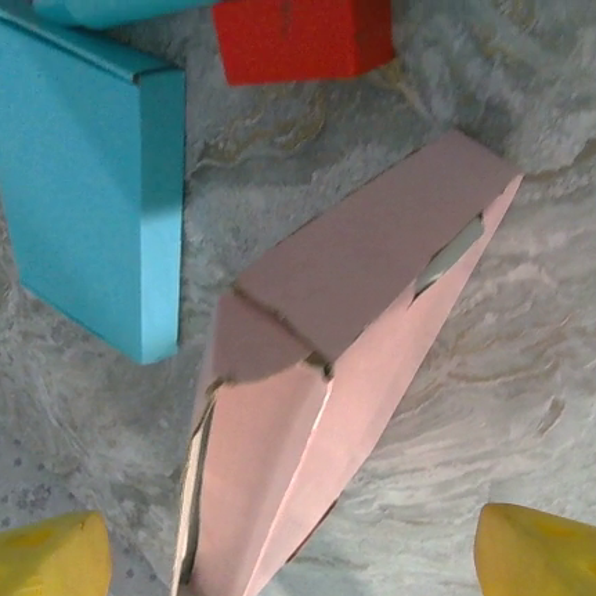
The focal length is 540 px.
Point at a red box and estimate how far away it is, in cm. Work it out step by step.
Pixel: (304, 32)
Endpoints: (218, 42), (391, 35)
Span in pixels = √((391 − 218)² + (42 − 35)²) = 173 px
Physical span ≈ 6.5 cm
Depth = focal length × physical span / span in pixels = 540 × 6.5 / 173 = 20.3 cm
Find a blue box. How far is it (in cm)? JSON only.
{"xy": [76, 177], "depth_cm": 30.5}
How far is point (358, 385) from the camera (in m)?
0.15
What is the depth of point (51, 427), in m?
0.65
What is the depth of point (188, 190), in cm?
30.3
